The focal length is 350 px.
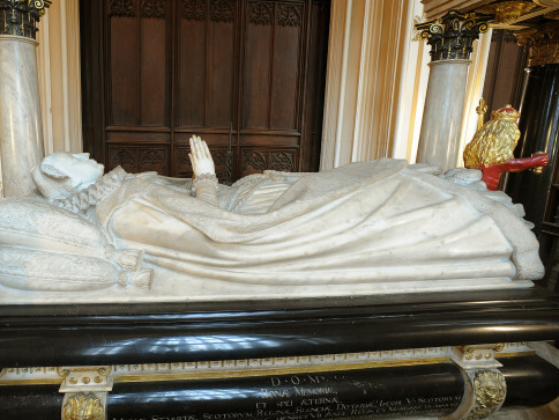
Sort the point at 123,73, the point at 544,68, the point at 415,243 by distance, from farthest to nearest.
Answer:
the point at 123,73
the point at 544,68
the point at 415,243

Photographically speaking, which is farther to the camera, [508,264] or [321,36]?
[321,36]

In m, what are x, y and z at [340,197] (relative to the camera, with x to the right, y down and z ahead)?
(0.30, -0.07, 1.80)

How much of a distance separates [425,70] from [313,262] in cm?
361

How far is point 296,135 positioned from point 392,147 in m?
1.55

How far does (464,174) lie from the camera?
2190mm

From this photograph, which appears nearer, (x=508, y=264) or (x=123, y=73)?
(x=508, y=264)

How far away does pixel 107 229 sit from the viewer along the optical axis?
157cm

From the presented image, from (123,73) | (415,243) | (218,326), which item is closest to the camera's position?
(218,326)

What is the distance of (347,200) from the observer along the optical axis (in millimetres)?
1794

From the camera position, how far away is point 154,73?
489cm

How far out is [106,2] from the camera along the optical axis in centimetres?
455

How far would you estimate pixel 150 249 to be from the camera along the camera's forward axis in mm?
1600

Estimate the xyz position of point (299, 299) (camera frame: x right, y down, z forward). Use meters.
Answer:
(0.09, 0.41, 1.64)

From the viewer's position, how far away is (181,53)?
16.2 feet

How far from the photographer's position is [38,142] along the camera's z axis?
8.23 feet

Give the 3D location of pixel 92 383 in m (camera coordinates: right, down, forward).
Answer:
(-0.77, 0.71, 1.40)

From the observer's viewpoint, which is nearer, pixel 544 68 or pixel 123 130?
pixel 544 68

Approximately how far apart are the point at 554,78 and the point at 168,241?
434cm

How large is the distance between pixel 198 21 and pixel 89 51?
158cm

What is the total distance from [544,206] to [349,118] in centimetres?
254

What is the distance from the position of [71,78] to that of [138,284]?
3.96 m

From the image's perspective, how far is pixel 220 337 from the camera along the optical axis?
4.50 ft
